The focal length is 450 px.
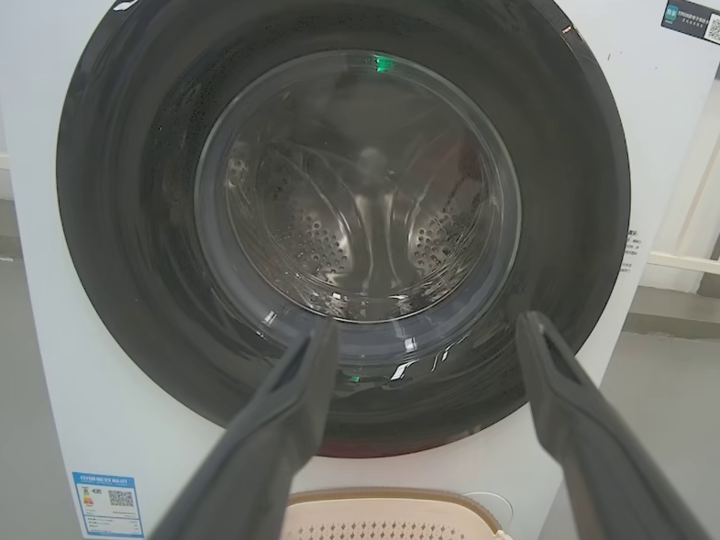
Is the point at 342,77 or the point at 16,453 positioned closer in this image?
the point at 342,77

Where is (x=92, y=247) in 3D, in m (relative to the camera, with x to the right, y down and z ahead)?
(-0.216, -0.018, 0.401)

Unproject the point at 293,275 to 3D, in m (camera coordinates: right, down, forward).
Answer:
(-0.068, 0.006, 0.490)

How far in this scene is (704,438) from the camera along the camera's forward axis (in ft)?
2.793

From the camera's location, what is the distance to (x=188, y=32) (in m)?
0.339

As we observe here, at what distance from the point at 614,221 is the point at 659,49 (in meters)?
0.160

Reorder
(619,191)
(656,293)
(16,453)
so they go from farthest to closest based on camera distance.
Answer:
(656,293), (16,453), (619,191)

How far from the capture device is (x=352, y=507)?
21.26 inches

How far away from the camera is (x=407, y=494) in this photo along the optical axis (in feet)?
1.767

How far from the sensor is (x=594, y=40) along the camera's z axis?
34.3 centimetres

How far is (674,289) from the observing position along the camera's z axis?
4.804ft

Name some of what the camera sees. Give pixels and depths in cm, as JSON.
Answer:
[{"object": "door", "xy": [341, 195], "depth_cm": 45.4}]

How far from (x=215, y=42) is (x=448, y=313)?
33.1 centimetres

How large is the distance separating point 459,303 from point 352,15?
0.973ft

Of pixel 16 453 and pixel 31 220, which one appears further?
pixel 16 453

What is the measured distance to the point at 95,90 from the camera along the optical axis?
1.153 feet

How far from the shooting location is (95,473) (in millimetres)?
552

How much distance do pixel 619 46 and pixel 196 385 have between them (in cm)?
49.6
